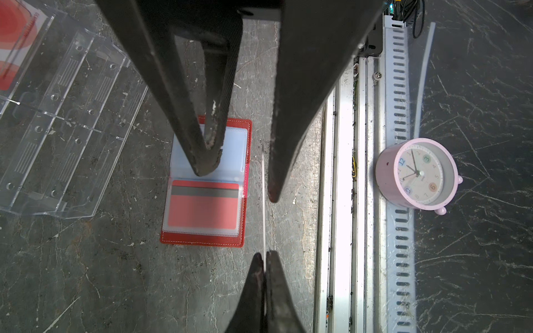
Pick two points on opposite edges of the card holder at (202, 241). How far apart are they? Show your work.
Real span ≈ 10.1 cm
Edges: (169, 178), (247, 184)
Span in the image = sqrt((247 - 169)^2 + (184 - 178)^2) = 78 px
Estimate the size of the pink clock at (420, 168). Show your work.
Real span ≈ 8.4 cm
Edges: (411, 207), (427, 138)
Span in the image = sqrt((427 - 411)^2 + (207 - 138)^2) = 71 px
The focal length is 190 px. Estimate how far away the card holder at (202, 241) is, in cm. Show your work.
Depth = focal length * real span / span in the image = 190 * 10.1 / 78 = 24.6 cm
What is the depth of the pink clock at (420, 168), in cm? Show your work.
Depth = focal length * real span / span in the image = 190 * 8.4 / 71 = 22.5 cm
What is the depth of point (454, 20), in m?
0.303
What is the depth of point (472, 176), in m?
0.268
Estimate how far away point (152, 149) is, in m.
0.254
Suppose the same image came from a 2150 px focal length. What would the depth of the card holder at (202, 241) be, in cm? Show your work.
Depth = focal length * real span / span in the image = 2150 * 10.1 / 78 = 278.4 cm
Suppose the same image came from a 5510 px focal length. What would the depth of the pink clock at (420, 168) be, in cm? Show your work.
Depth = focal length * real span / span in the image = 5510 * 8.4 / 71 = 651.9 cm
